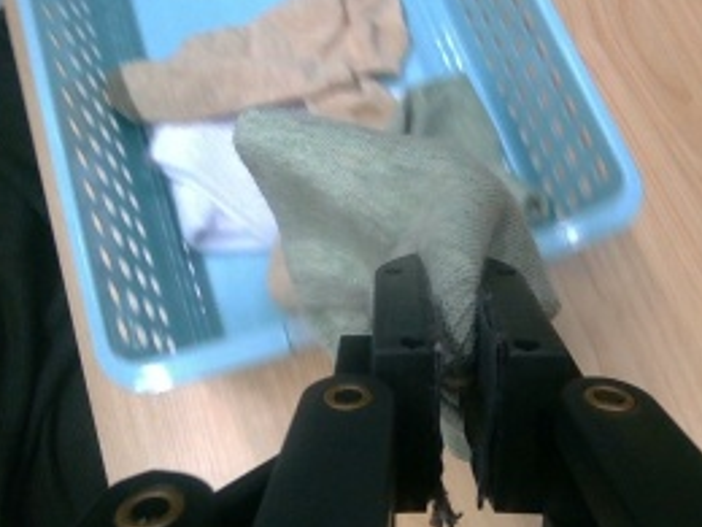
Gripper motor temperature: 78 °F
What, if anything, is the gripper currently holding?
A grey-green fabric item.
What distance is the point at pixel [274, 49] from the camera at (cm)? Just the number.
32.3
Which one is deeper in the image, the point at [684, 349] or the point at [66, 155]?
point at [684, 349]
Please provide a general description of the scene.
A black gripper is positioned over a light wooden surface, where a blue plastic basket with perforated sides rests. Several soft fabric items in tan, white and grey-green tones are visible in and above the basket. Dark fabric can be seen along the left edge of the view.
Which is nearer to us in this shot, the light blue basket at pixel [589, 158] or the white cloth at pixel [198, 185]?
light blue basket
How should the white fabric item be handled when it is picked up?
It should be pinched gently by a raised fold and lifted slowly so that it does not snag.
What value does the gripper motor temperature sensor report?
78 °F.
